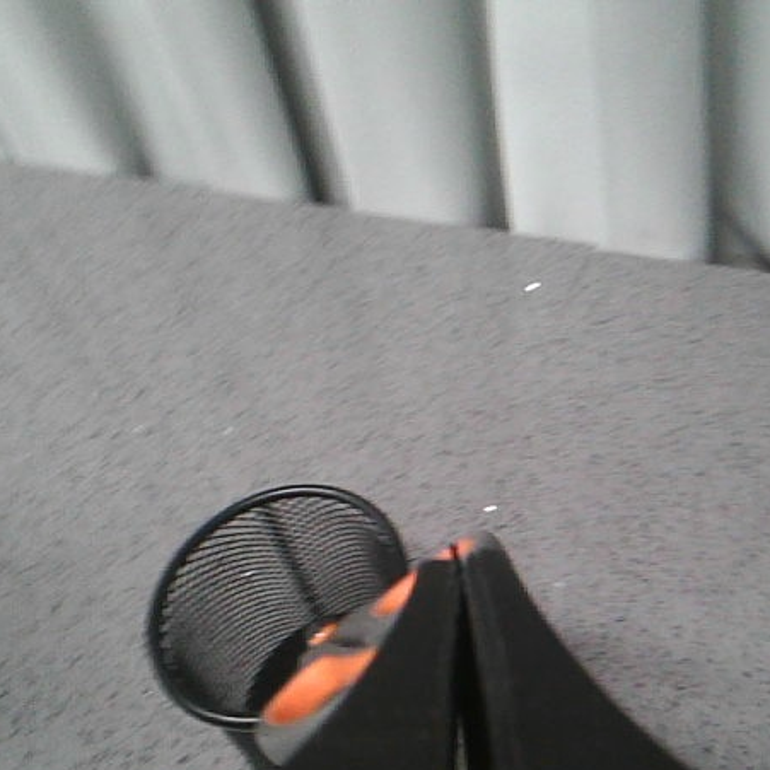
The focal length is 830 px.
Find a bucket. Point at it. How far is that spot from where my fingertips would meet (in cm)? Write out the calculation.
Where the fingertips would meet: at (470, 619), depth ≈ 11.7 cm
Bucket: at (275, 495), depth ≈ 30.5 cm
Forward = object depth - fingertip depth = 30.5 - 11.7 = 18.8 cm
Right of the fingertips ≈ -7.0 cm
Down from the fingertips ≈ 0.6 cm
Straight-line distance = √(forward² + right² + down²) = √(18.8² + (-7.0)² + 0.6²) = 20.1 cm
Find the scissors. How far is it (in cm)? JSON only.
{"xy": [325, 675], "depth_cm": 22.6}
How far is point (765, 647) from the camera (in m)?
0.35
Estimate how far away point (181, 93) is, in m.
0.57
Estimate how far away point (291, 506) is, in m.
0.31
